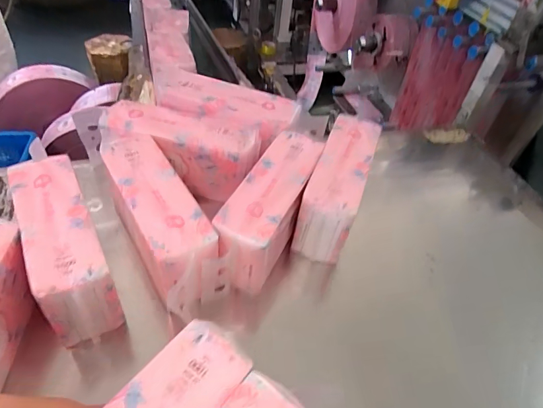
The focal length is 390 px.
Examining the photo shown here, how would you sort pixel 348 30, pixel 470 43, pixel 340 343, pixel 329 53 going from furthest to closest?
pixel 329 53, pixel 348 30, pixel 470 43, pixel 340 343

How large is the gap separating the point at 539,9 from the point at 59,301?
50.56 inches

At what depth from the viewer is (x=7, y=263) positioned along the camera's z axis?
1.571ft

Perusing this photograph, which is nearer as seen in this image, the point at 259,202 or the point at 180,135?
the point at 259,202

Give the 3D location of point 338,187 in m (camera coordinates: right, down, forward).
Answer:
(0.105, -0.026, 0.617)

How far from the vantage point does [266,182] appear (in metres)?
0.611

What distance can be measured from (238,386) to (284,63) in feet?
8.022

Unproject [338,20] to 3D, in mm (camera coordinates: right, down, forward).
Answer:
(383, -1046, 2251)

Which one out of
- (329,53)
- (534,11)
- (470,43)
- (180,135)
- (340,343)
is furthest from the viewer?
(329,53)

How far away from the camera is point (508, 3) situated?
3.929 ft

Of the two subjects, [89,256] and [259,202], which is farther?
[259,202]

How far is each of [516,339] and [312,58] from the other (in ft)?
7.219

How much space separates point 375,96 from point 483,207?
3.786 ft

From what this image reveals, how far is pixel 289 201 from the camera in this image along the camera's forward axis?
1.909ft

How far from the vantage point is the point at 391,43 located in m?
1.791

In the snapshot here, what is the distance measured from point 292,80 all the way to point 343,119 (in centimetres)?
201.7

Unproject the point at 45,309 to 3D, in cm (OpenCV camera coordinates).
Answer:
(-27.0, 12.6, 46.4)

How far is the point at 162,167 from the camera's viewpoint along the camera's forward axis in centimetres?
60.5

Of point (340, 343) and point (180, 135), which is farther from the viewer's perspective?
point (340, 343)

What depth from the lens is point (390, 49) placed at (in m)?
1.827

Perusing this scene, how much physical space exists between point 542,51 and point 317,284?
99.2cm

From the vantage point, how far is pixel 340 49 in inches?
93.24

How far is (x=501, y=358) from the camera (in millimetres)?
735
